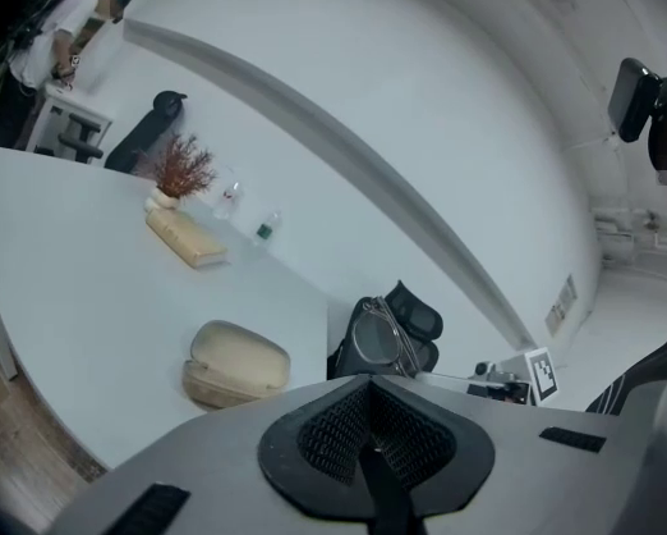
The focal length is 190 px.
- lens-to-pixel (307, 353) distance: 0.469 m
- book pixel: (188, 238)
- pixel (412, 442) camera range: 0.060 m
